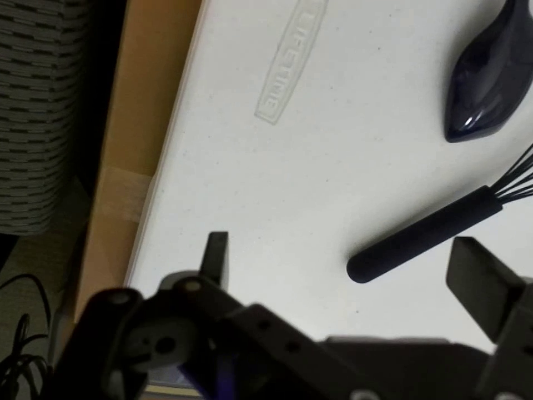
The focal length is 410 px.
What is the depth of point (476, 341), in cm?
45.4
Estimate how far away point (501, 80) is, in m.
0.248
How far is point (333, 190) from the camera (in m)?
0.303
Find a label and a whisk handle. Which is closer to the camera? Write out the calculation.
Label: pixel (273, 96), depth ≈ 25.2 cm
Whisk handle: pixel (478, 206), depth ≈ 31.2 cm
Comparison: 25.2 < 31.2
Answer: label
